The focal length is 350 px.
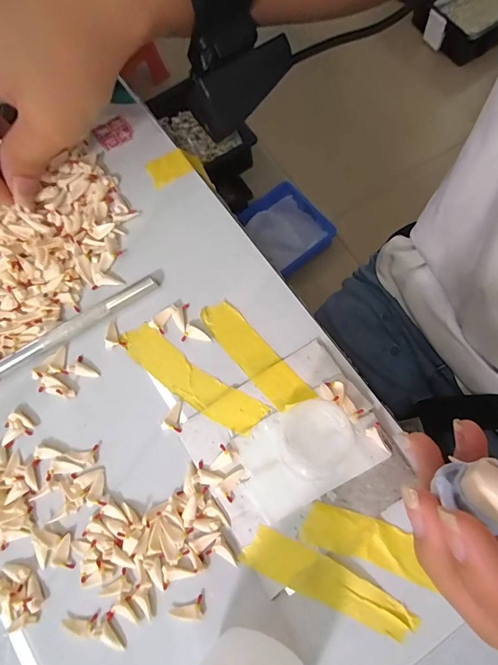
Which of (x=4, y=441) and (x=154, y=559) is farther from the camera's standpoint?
(x=4, y=441)

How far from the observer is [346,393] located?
16.8cm

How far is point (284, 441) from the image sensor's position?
0.164 m

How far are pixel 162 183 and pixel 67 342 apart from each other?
114 mm

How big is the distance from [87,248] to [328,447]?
183mm

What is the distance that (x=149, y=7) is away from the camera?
0.691 feet

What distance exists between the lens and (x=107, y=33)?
206 millimetres

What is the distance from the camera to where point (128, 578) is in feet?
0.515

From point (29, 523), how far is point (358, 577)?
0.163 metres

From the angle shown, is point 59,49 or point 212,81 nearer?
point 59,49

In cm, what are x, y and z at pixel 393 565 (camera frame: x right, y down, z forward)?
(6.7, 10.9, 13.5)

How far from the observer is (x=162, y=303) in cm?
21.7

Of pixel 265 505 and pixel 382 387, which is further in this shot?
pixel 382 387

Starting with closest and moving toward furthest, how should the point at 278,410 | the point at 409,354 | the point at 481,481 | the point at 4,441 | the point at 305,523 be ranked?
1. the point at 481,481
2. the point at 305,523
3. the point at 278,410
4. the point at 4,441
5. the point at 409,354

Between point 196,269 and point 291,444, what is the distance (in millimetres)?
120

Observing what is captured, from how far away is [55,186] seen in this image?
0.851ft

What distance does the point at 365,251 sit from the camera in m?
1.073

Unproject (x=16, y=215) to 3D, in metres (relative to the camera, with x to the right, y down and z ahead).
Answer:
(-0.135, -0.062, 0.250)

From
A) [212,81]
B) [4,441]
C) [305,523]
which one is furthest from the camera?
[212,81]

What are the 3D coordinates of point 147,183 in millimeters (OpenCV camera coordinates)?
(-59, -86, 254)

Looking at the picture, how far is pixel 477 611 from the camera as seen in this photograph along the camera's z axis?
0.074 metres

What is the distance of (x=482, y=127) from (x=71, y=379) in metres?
0.274

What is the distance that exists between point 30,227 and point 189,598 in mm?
228
